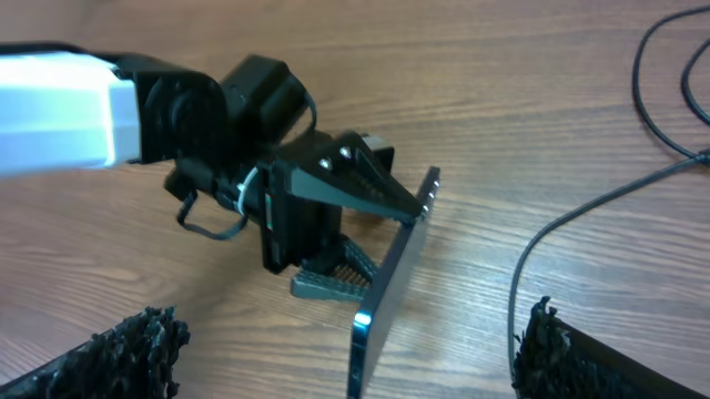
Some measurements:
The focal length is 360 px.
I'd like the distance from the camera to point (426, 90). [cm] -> 45
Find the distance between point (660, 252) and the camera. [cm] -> 31
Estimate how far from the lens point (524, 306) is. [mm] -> 323
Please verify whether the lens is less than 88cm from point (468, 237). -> Yes.
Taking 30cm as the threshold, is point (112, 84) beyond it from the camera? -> No.
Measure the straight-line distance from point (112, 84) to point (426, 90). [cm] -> 34
